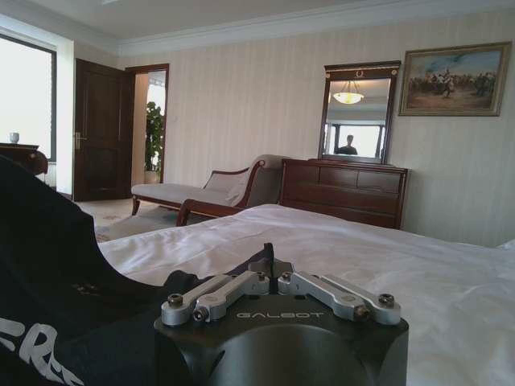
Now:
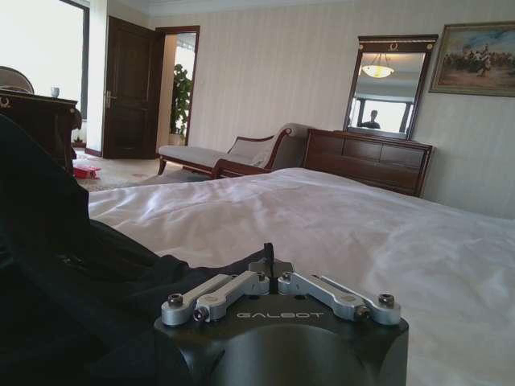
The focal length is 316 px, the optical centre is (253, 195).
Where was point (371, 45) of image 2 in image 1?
[338, 73]
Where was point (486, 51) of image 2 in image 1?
[448, 74]
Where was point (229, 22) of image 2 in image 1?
[198, 58]
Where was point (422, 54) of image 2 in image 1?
[388, 79]
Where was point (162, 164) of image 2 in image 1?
[136, 204]
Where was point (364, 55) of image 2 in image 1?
[332, 83]
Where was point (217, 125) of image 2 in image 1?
[192, 160]
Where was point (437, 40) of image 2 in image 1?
[400, 66]
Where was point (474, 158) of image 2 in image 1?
[450, 178]
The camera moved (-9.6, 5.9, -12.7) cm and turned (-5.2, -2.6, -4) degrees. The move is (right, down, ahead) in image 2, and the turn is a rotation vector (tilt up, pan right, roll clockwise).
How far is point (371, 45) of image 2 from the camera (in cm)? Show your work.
Match in image 1: (338, 73)
Lens distortion: small
Corrected for the turn = (338, 73) rotated by (5.2, 2.6, 4) degrees = (367, 44)
Disparity in x = 367 - 371 = -4 px, too small to triangulate
Depth by eye ≈ 317.6 cm
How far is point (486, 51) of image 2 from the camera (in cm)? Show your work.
Match in image 1: (448, 74)
Lens distortion: small
Corrected for the turn = (448, 74) rotated by (5.2, 2.6, 4) degrees = (486, 51)
Disparity in x = 486 - 486 = 0 px, too small to triangulate
Depth by eye ≈ 273.6 cm
